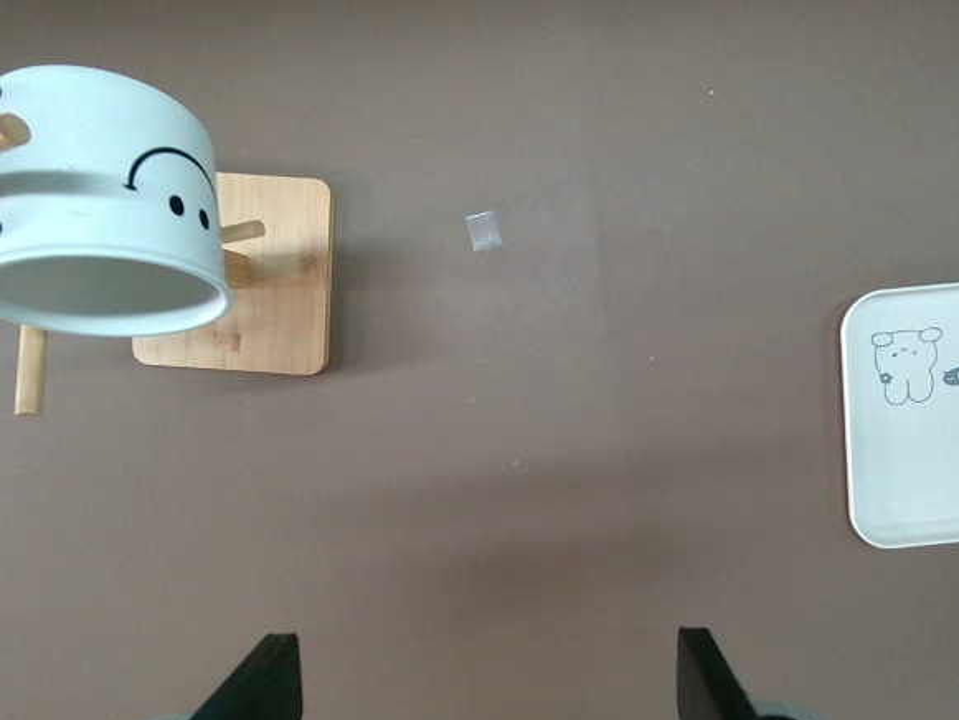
### Which way should the gripper drift, left or right, to bump into the wooden peg at (30, 339)?
Left.

### If every pixel's x is replaced by the image width minus x, which side of the wooden block at (273, 331) does the small pale scrap at (482, 223) land on, right or left?
Left.

### Which statement about distance from the camera is false: the wooden peg at (30, 339) is nearer or the small pale scrap at (482, 223) is nearer?
The small pale scrap is nearer.

### Putting the small pale scrap at (482, 223) and the wooden block at (273, 331) in a lunchbox without changing their sideways order in the image, on which side does the wooden block at (273, 331) end up: left or right?
Left.

### Subtracting the camera distance of the wooden block at (273, 331) from that of the wooden peg at (30, 339), is the result positive or negative?
Negative.

